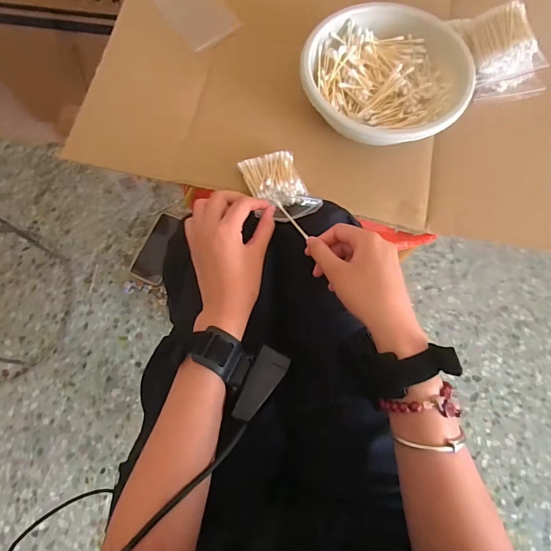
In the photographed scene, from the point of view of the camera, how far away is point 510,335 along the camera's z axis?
911mm

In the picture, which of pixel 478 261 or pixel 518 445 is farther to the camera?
pixel 478 261

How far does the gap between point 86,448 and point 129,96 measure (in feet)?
2.213

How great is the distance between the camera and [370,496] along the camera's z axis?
1.211ft

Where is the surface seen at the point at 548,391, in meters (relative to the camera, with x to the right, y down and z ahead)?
(0.569, 0.244, 0.884)

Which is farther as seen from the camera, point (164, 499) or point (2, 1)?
point (2, 1)

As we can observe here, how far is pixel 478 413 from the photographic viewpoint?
847 millimetres

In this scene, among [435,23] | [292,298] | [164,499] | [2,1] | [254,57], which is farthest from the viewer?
[2,1]

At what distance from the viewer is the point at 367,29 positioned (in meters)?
0.512

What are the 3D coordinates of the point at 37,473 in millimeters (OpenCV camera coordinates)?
(-479, 399, 781)

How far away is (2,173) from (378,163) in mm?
937

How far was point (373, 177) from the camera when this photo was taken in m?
0.508

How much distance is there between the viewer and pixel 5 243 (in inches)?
36.08

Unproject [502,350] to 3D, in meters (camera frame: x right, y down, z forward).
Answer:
(0.484, 0.161, 0.899)

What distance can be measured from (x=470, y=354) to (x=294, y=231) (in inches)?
25.14

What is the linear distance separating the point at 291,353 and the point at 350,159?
0.264 metres

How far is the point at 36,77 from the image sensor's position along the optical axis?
891 mm

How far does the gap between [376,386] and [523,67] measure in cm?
44.7

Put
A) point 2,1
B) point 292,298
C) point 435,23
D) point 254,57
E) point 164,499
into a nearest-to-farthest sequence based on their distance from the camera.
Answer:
1. point 164,499
2. point 292,298
3. point 435,23
4. point 254,57
5. point 2,1

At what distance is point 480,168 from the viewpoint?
51.5 cm

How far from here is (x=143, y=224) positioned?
96.0 cm

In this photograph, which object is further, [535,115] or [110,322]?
[110,322]

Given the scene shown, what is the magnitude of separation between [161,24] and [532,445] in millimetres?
1007
